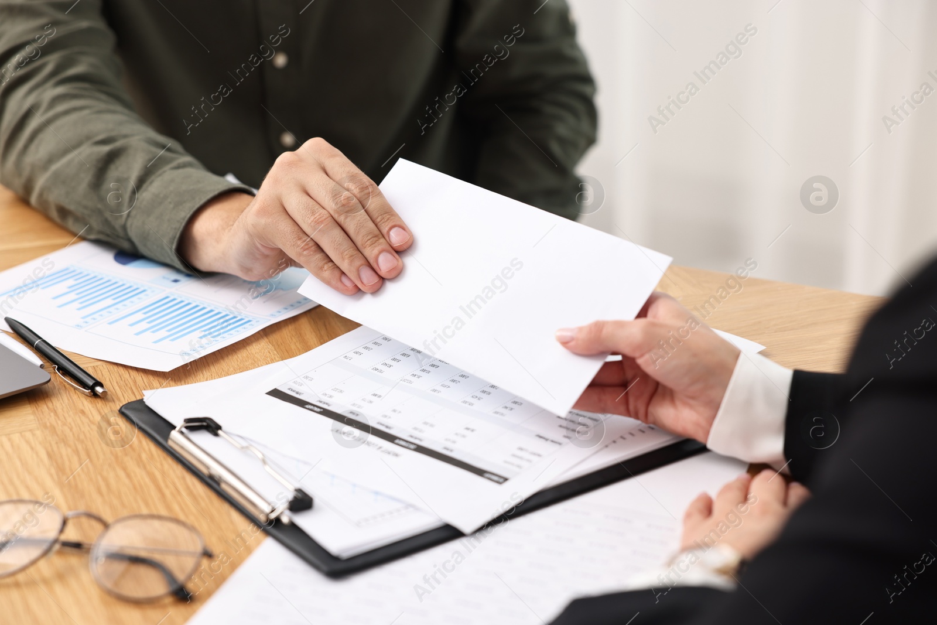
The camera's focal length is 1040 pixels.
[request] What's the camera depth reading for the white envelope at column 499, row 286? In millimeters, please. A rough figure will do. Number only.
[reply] 608
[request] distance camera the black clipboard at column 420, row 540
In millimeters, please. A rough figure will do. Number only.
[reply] 505
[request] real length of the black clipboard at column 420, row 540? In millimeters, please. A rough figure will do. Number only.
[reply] 299
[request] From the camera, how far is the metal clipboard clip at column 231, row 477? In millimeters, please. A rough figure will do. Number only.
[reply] 536
